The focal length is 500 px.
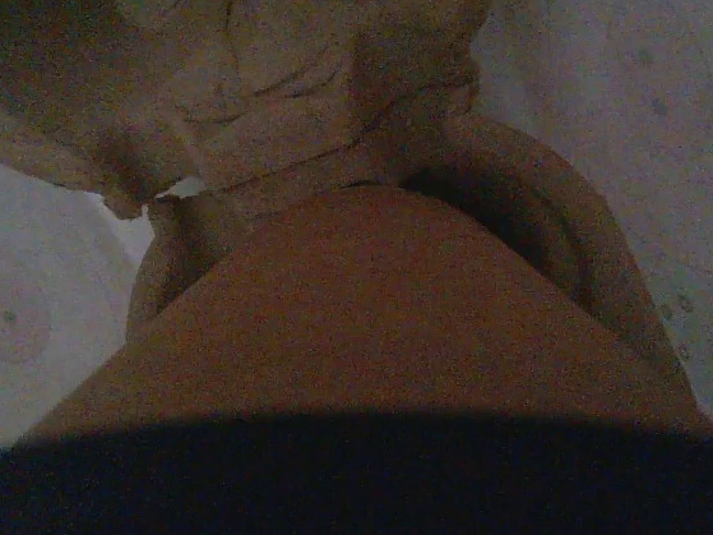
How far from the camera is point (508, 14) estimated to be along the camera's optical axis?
0.353ft

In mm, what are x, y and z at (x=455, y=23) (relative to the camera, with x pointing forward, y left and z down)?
(87, -17, -43)

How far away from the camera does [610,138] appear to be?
116 millimetres

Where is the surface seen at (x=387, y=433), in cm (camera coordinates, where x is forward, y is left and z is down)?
(4.1, -0.3, 1.4)

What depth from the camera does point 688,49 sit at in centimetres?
10.6

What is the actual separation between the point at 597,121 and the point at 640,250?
36mm

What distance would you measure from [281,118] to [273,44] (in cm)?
1.3

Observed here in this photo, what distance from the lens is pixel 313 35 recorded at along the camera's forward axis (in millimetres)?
87

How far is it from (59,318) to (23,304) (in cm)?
1.1

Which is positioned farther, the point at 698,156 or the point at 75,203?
the point at 75,203

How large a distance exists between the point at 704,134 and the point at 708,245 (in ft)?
0.095

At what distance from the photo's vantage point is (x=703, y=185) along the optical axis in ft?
0.387

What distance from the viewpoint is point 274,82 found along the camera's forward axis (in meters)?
0.087

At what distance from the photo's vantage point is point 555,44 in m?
0.109

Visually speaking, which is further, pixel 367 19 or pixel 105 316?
pixel 105 316

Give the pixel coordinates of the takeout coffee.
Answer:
[383,307]

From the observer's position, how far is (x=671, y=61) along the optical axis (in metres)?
0.108

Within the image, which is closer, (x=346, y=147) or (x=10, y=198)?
(x=346, y=147)
